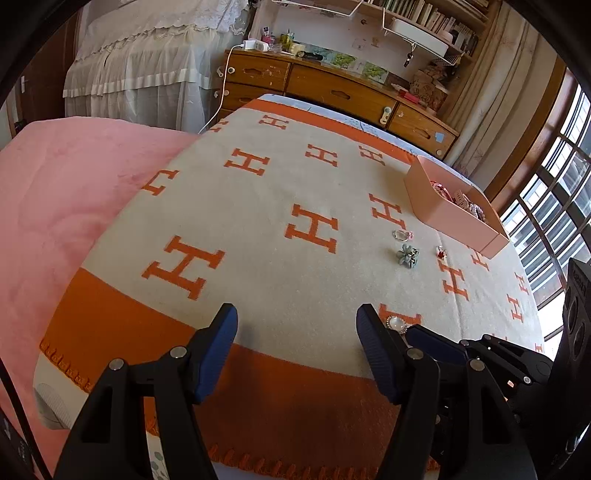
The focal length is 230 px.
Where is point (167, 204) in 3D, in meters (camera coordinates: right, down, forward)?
(-0.115, -0.042, 0.180)

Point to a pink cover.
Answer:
(67, 207)

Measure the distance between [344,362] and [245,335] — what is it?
6.7cm

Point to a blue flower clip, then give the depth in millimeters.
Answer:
(407,255), 200 millimeters

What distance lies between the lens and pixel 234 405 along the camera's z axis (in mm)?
105

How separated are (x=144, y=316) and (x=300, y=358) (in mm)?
106

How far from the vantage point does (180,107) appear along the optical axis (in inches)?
34.80

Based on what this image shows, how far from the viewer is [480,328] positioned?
0.588 feet

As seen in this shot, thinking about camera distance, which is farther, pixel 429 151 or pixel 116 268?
pixel 429 151

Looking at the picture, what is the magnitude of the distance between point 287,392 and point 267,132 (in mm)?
323

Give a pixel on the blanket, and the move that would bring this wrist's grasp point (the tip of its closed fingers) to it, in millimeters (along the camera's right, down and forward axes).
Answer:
(281, 207), offset (-12, -76, 80)

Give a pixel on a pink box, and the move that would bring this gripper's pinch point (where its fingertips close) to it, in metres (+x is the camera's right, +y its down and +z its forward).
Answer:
(440,207), offset (0.181, -0.089, 0.105)

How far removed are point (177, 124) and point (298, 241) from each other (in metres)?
1.188

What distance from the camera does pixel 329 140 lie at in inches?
13.36

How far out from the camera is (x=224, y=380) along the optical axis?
113 mm

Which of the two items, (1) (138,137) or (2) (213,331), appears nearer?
(2) (213,331)

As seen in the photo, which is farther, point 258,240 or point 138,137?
point 138,137

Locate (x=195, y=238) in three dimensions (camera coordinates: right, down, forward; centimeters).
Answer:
(-7.8, -1.0, 16.7)

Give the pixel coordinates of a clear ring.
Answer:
(402, 235)

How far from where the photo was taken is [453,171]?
0.481 meters

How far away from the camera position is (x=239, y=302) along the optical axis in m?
0.146

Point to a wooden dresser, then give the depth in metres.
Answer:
(332, 89), 0.808 metres

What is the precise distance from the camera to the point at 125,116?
35.41 inches
